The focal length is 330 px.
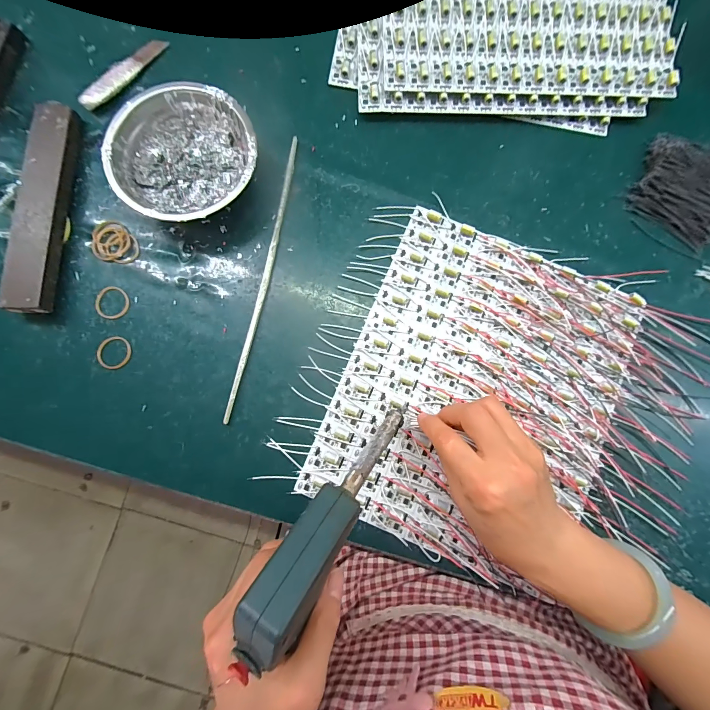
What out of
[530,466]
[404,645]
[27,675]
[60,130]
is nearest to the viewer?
[530,466]

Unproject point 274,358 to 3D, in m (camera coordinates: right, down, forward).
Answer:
(-0.075, 0.003, 0.304)

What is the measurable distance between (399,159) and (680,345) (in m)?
0.325

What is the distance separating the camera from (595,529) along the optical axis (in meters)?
0.285

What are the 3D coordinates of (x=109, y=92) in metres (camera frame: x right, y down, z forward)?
(-0.239, -0.257, 0.321)

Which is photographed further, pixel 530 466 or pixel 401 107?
pixel 401 107

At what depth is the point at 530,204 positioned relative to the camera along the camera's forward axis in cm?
33.0

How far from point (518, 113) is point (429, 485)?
1.221 ft

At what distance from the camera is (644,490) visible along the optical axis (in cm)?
29.5

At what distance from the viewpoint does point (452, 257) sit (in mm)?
317

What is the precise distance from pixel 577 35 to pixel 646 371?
1.094 ft

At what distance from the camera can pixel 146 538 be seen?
967mm

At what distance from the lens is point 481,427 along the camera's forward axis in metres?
0.230

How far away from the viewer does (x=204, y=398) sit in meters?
0.297

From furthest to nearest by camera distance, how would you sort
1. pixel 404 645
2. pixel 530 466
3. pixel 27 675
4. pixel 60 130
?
pixel 27 675 > pixel 60 130 > pixel 404 645 > pixel 530 466

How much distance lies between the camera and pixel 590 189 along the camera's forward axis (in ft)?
1.092

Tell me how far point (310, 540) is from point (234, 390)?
157mm

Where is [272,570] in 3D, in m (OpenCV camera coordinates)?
(-0.042, 0.110, 0.168)

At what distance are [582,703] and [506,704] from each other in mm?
41

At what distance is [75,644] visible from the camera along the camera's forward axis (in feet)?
2.895

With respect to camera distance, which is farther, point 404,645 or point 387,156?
point 387,156

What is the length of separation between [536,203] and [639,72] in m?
0.159

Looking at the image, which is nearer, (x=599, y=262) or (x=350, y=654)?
(x=350, y=654)
